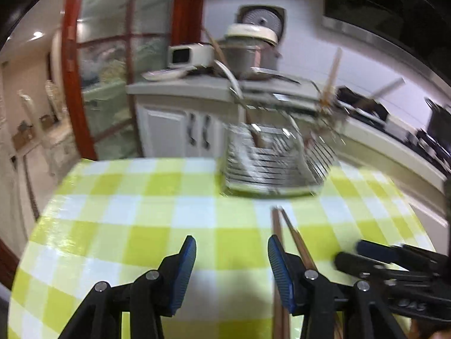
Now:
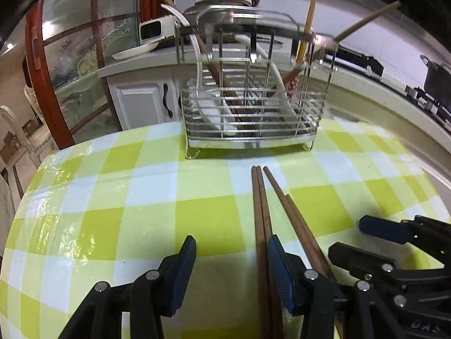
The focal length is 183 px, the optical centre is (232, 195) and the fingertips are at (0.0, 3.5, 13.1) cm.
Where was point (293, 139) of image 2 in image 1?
[305, 187]
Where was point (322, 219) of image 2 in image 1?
[321, 251]
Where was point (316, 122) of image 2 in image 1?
[324, 176]
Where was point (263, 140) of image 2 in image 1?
[282, 187]
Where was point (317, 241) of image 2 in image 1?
[316, 266]
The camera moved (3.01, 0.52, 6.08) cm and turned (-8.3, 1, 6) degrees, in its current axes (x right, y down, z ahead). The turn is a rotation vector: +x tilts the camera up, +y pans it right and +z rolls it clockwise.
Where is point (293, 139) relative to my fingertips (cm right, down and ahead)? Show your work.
Same point in image 1: (305, 187)
Lens distortion: too large to triangulate
Depth by eye ~ 19.1 cm
Right of the camera ~ 6.9 cm
Down from the camera ~ -6.2 cm
From the fingertips = (right, down, depth) - fingertips = (6.9, -6.2, 19.1) - (0.0, 3.5, 13.1) = (6.9, -9.7, 6.0) cm
If I closed now, would that point be between the fingertips? no
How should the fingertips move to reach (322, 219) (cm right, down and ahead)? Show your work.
Same point in image 1: (321, 251)
Lens distortion: too large to triangulate
Depth by eye ~ 15.8 cm
Right of the camera ~ 8.5 cm
Down from the camera ~ 2.3 cm
From the fingertips = (right, down, depth) - fingertips = (8.5, 2.3, 15.8) - (0.0, 3.5, 13.1) = (8.5, -1.2, 2.7) cm
If I closed now, would that point be between the fingertips? no
